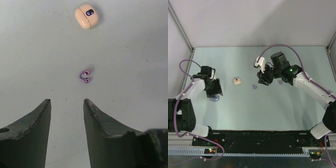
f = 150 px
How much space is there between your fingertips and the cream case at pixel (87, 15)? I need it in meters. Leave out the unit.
0.253
